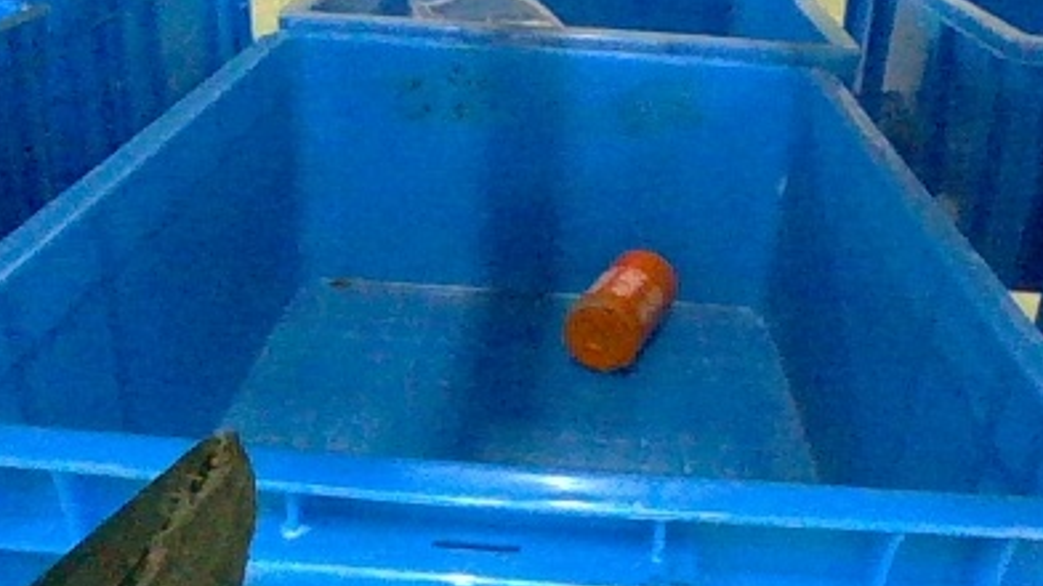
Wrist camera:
- How far away from the viewer does the orange cap at 618,312 sit? Answer in cm. Digits only.
= 58.7
- Ignore everything else; how wide is the orange cap at 618,312? Answer in cm. Digits only.
= 4.4
